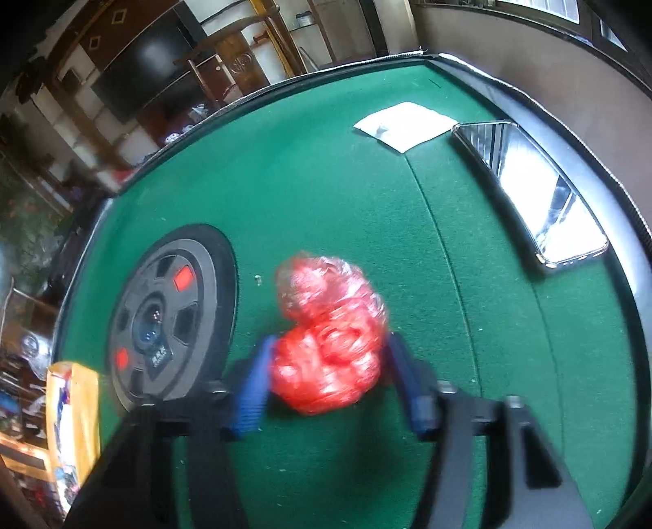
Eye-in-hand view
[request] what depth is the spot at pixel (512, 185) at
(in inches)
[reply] Looks like 5.5 in.
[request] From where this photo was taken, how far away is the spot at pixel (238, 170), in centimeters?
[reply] About 27.2 cm.
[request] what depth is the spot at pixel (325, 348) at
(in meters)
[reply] It's 0.101 m away.
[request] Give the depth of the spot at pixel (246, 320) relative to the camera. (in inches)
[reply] 6.6 in.
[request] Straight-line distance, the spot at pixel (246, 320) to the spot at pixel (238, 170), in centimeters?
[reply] Somewhere around 19.6 cm.
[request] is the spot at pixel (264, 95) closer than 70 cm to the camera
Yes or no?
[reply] yes
